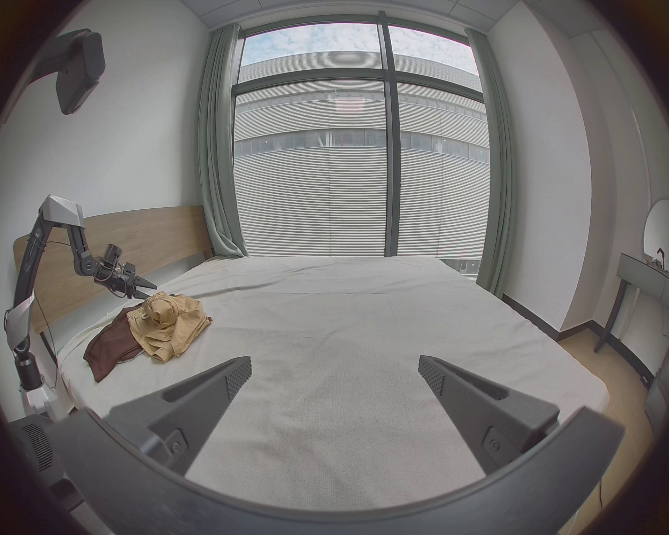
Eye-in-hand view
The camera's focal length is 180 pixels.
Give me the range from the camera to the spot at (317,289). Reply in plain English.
The distance from the camera to the spot at (317,289) is 33.5 in.
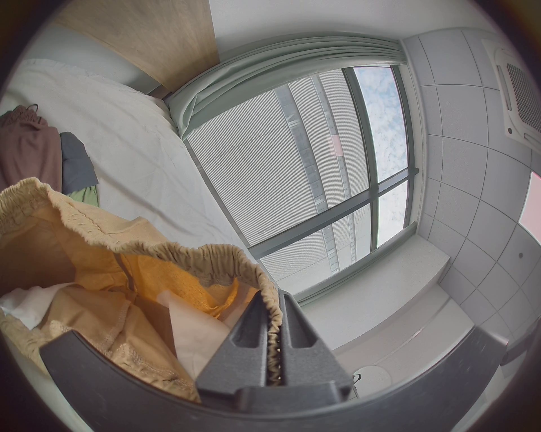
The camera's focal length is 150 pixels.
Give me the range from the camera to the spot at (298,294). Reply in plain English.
The distance from the camera to the spot at (298,294) is 73.0 in.
